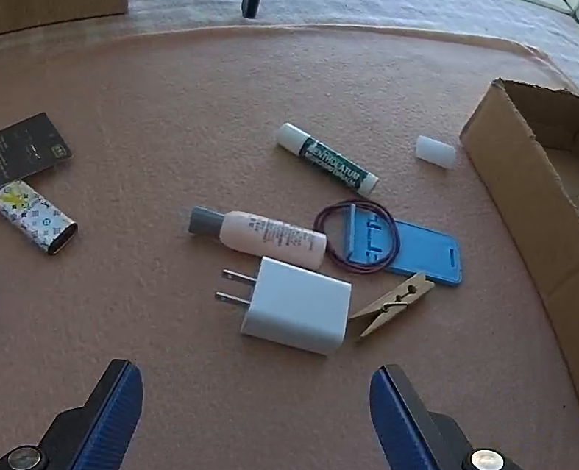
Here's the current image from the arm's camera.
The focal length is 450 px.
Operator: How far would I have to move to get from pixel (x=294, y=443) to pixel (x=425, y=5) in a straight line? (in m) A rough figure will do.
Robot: approx. 0.54 meters
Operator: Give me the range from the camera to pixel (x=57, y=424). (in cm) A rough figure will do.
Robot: approx. 8 centimeters
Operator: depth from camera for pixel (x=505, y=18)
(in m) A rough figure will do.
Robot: approx. 0.61 meters
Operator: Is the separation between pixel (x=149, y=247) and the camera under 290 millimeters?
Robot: yep
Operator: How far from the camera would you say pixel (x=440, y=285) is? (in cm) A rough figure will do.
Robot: approx. 26 centimeters
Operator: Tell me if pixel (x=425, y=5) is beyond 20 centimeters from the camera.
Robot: yep
